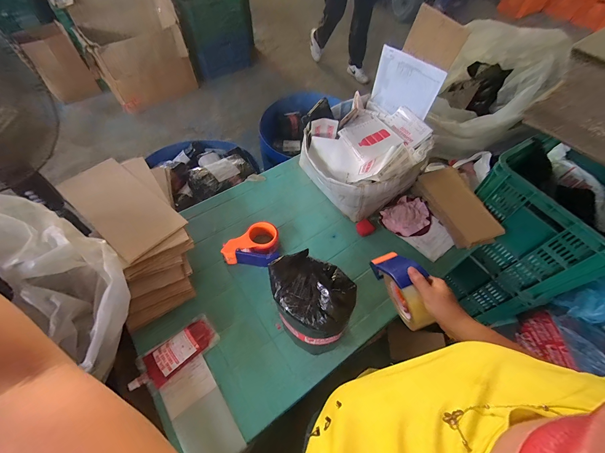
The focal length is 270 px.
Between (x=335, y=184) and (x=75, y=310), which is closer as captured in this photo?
(x=75, y=310)

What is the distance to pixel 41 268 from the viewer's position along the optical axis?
0.492m

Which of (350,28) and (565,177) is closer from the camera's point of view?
(565,177)

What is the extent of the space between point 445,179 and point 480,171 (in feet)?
0.852

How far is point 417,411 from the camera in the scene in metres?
0.209

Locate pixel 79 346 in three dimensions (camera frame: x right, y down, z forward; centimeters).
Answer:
(-41.4, 22.3, 50.5)

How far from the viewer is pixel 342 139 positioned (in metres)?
0.825

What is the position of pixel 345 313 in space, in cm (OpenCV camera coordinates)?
(7.4, 14.9, 46.4)

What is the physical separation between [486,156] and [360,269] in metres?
0.646

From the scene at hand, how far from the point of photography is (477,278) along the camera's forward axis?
1004mm

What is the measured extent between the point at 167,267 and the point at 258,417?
380 mm

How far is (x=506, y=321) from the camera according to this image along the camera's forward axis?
1053 millimetres

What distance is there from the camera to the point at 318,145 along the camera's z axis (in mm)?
848

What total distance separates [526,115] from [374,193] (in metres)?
0.560

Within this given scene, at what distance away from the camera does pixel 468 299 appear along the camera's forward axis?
1.081 meters

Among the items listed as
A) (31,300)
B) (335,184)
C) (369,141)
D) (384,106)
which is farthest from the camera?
(384,106)

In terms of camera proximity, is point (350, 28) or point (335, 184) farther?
point (350, 28)

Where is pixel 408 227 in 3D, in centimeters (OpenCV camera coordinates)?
(32.3, 0.3, 82.7)

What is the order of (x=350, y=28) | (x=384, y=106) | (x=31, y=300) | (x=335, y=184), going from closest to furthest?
(x=31, y=300) < (x=335, y=184) < (x=384, y=106) < (x=350, y=28)

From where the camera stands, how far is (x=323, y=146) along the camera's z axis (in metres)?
0.842

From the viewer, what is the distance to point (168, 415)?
554 mm

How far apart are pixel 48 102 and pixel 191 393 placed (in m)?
2.586

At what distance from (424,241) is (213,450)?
710mm
